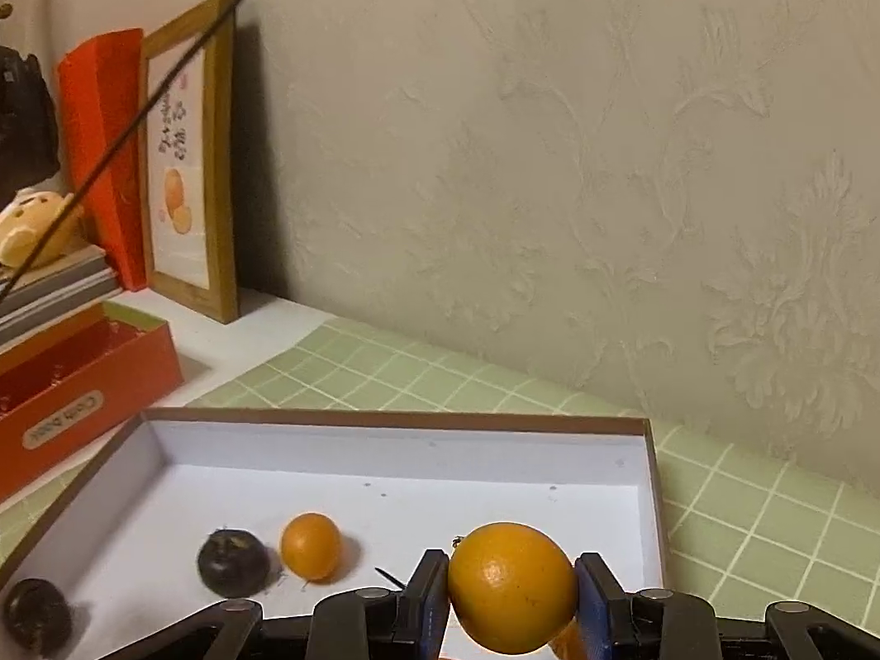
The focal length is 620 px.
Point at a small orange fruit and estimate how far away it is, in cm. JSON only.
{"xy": [309, 543], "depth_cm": 28.5}
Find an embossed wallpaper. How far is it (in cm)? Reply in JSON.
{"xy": [796, 151], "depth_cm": 29.4}
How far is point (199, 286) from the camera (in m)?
0.614
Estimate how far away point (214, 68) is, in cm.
48.0
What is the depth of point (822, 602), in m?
0.268
